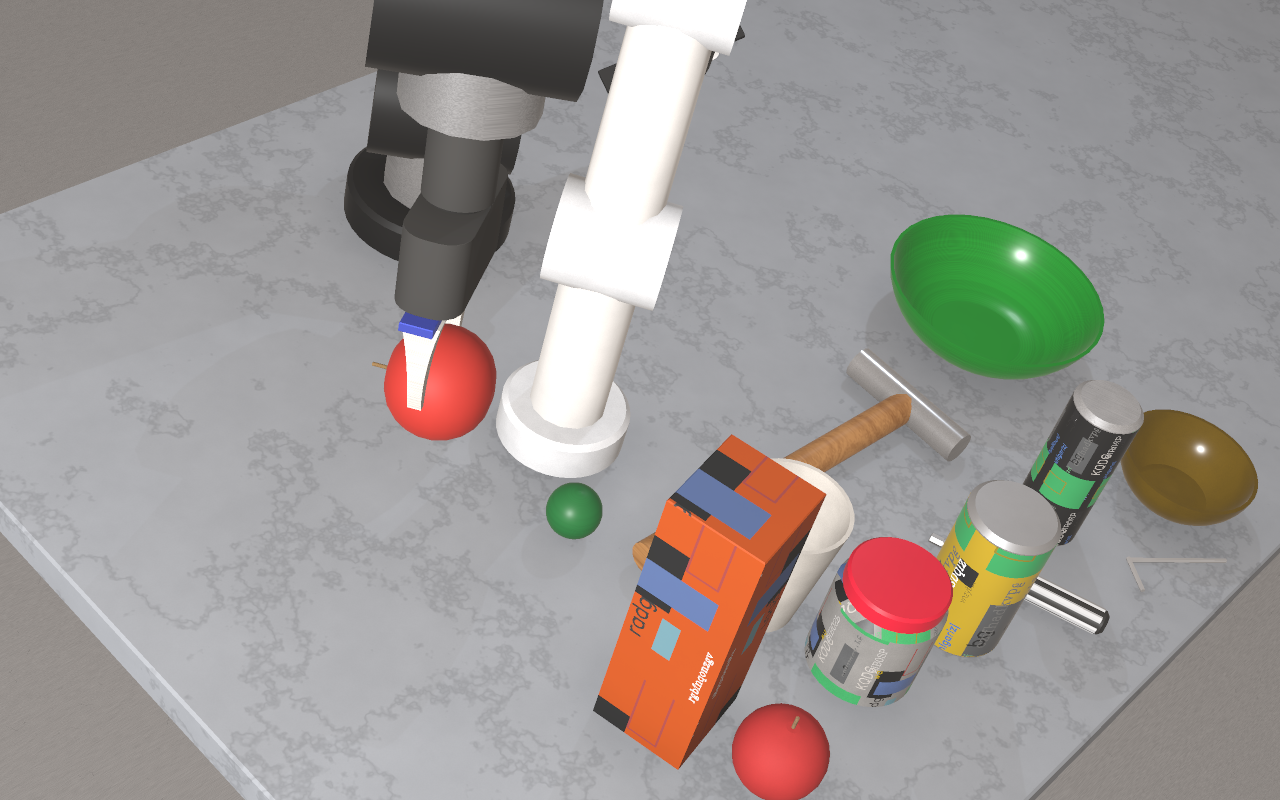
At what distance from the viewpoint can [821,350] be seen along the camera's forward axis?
146.1cm

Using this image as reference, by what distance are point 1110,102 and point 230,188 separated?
0.91m

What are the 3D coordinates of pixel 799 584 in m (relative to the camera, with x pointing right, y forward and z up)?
(0.106, 1.193, -0.123)

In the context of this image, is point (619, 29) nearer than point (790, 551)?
No

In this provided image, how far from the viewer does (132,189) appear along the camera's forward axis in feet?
4.63

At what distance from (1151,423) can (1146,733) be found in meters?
1.10

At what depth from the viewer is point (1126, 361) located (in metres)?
1.54

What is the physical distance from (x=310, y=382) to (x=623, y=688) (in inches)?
13.80

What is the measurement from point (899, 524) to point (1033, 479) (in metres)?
0.10

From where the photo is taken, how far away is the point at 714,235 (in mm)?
1535

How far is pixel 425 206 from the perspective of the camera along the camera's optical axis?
1002mm

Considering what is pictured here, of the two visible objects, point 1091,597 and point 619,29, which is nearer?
point 1091,597

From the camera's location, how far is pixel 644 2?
3.585 feet

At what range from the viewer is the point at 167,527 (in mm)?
1189

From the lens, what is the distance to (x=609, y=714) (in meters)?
1.15

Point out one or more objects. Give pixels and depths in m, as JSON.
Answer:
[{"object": "screwdriver", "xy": [1060, 602], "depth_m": 1.298}, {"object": "ball", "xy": [574, 510], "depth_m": 1.232}]

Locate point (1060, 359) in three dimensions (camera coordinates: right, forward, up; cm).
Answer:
(34.7, 148.1, 3.3)

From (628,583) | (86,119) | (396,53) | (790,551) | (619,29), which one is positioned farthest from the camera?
(86,119)
